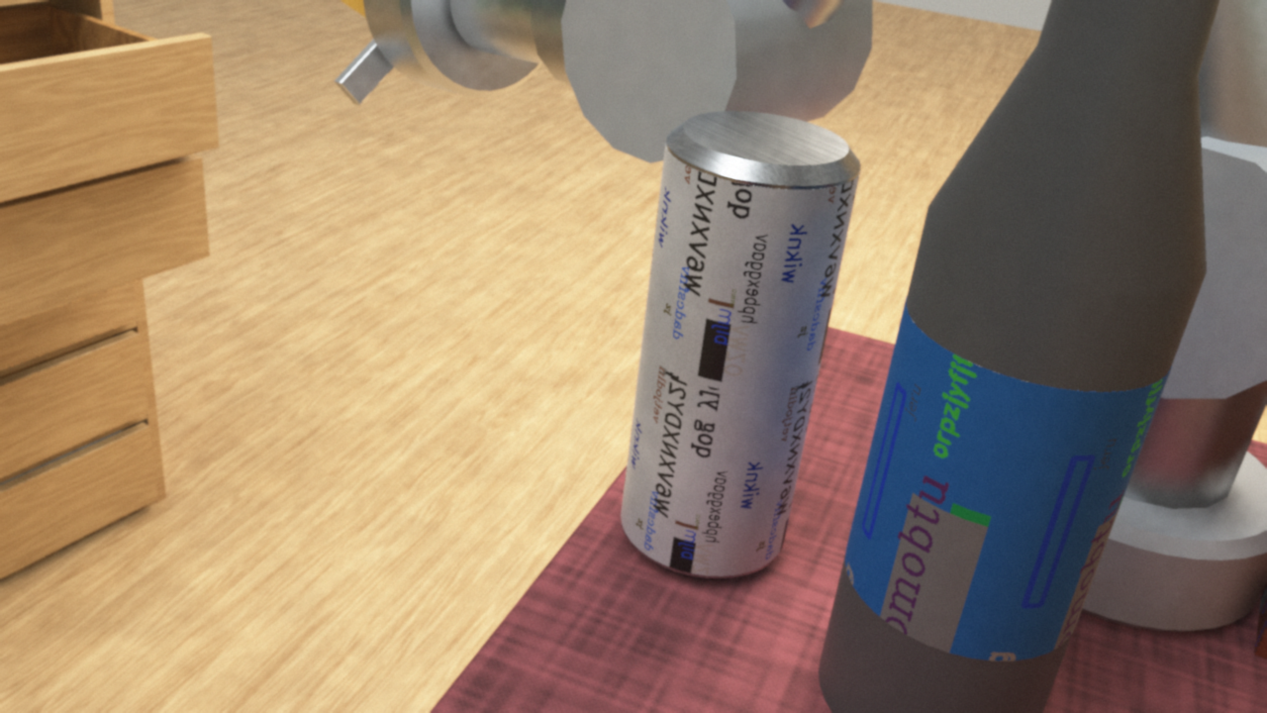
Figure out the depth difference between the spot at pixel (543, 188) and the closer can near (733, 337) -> 2035mm
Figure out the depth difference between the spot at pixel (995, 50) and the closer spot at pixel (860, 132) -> 1034mm
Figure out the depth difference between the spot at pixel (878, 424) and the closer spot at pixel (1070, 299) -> 52mm
